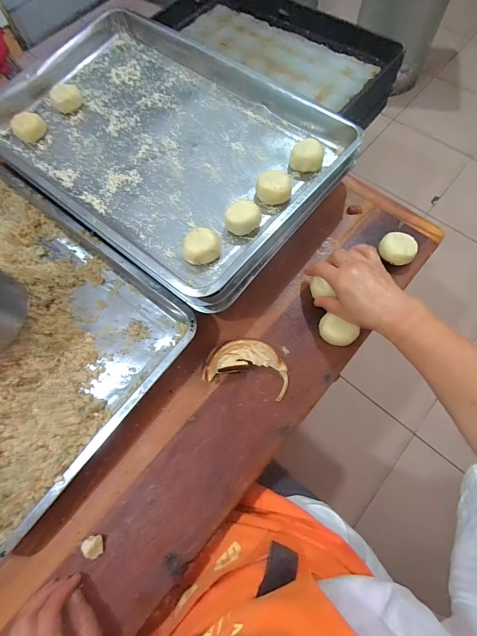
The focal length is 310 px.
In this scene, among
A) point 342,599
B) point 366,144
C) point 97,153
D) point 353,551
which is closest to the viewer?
point 342,599

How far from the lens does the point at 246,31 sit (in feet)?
2.723

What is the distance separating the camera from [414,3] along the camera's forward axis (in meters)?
1.210

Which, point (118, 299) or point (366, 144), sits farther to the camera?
point (366, 144)

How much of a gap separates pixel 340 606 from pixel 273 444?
201 millimetres

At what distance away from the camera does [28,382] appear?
0.454 meters

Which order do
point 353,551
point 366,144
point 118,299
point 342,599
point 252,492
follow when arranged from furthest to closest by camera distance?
point 366,144, point 118,299, point 252,492, point 353,551, point 342,599

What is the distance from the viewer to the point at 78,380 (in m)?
0.453

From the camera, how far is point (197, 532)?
0.378 metres

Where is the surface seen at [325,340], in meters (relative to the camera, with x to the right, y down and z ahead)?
(0.128, 0.033, 0.450)

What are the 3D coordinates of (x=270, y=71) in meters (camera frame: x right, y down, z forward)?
(0.078, -0.605, 0.758)

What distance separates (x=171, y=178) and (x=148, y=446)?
0.421m

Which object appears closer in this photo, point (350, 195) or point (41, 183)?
point (41, 183)

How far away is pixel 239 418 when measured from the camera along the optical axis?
0.427 meters

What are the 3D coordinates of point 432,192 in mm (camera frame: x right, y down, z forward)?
(817, -528, 1300)

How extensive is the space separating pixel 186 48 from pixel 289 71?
12.26 inches

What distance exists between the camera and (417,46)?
1286 millimetres

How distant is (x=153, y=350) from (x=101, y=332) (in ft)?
0.305

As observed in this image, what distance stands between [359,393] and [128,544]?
0.786 m

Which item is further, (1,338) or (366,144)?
(366,144)

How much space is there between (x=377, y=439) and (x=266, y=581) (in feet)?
2.531

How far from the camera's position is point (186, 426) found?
1.426 ft

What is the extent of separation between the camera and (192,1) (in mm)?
851
